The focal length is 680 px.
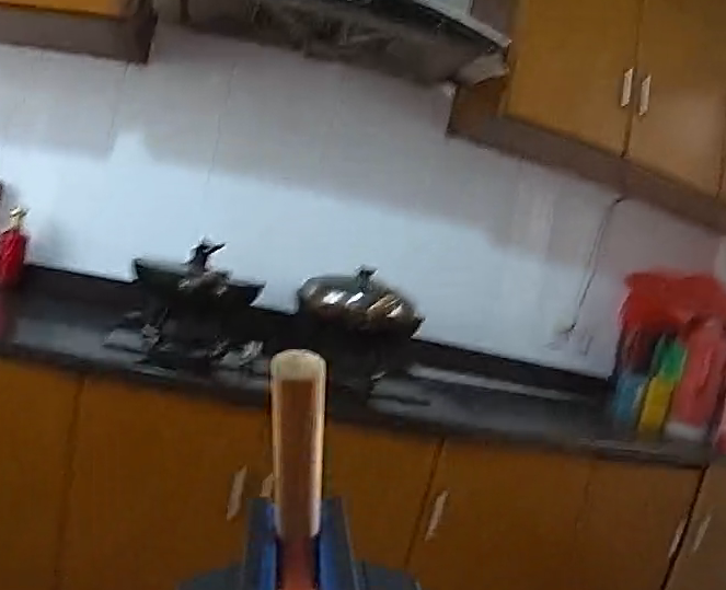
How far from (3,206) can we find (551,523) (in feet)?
5.255

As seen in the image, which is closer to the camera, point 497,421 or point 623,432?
point 497,421

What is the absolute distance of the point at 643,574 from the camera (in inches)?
60.55

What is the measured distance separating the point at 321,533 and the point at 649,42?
73.61 inches

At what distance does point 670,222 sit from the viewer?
210.0 cm

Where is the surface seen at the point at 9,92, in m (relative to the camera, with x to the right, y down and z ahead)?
(-0.942, -0.573, 1.592)

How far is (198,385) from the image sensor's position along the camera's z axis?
123.1 centimetres

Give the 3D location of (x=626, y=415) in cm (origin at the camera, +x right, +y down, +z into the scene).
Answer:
(79.4, 34.3, 188.0)

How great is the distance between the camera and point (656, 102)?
5.403 ft

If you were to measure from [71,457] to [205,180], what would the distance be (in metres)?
0.844

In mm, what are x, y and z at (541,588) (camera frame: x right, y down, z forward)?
(442, 690, 1466)

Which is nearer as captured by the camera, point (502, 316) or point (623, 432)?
point (623, 432)

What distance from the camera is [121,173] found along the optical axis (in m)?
1.681

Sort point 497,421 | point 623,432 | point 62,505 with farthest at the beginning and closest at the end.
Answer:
point 623,432 > point 497,421 > point 62,505

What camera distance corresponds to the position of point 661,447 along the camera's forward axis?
1.570m

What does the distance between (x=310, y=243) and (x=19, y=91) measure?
2.994 ft

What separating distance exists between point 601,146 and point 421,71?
51.4 cm

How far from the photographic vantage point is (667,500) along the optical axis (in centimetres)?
152.8

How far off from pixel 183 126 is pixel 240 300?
0.566 meters

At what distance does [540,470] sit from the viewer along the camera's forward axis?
1.427 metres

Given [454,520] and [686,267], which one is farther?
[686,267]

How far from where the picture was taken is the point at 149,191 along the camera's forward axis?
1.703m

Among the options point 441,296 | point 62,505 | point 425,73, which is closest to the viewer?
point 62,505
